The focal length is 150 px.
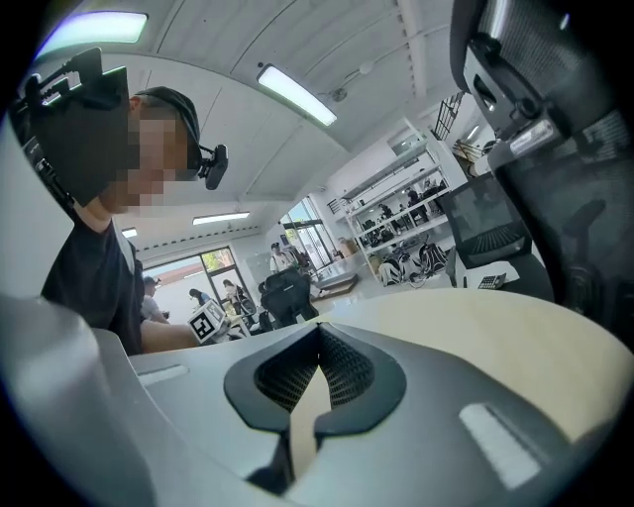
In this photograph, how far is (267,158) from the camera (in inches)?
90.63

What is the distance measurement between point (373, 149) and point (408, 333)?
938.0cm

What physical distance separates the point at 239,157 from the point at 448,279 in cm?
340.9

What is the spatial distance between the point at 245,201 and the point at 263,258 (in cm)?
198.5

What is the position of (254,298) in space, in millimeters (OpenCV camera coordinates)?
(-1950, 1435, 4201)

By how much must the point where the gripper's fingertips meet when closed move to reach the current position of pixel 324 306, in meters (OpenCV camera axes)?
(0.128, 1.115, 2.933)

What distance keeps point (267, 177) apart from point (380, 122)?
102.68 inches

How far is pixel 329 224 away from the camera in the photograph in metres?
5.351

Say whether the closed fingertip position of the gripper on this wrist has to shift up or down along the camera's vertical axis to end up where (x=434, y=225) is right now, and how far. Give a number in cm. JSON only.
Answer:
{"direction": "up", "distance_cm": 47.8}

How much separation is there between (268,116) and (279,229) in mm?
3824

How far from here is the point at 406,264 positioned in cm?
216.0

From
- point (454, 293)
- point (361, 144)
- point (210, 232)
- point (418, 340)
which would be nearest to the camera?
point (418, 340)

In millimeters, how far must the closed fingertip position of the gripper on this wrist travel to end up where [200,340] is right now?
351

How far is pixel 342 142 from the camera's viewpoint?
263.4cm

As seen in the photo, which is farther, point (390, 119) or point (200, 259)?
point (200, 259)

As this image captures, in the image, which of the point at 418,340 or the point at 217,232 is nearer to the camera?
the point at 418,340

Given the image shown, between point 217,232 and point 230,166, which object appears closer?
point 230,166

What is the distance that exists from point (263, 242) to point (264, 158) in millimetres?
3002

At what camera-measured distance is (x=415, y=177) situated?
2.050 meters

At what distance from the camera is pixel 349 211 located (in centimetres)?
288.4

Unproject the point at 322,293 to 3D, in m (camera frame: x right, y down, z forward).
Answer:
(0.094, 1.054, 3.622)

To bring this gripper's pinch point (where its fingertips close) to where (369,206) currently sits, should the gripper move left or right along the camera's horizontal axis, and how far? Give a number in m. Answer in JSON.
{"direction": "right", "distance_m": 0.953}

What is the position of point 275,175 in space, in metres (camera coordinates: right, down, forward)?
(-0.895, -1.581, 2.875)

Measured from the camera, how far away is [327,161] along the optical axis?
3222mm

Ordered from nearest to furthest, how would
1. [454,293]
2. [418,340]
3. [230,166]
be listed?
[418,340]
[454,293]
[230,166]

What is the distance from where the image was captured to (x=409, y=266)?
7.035ft

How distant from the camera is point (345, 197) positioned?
2987 mm
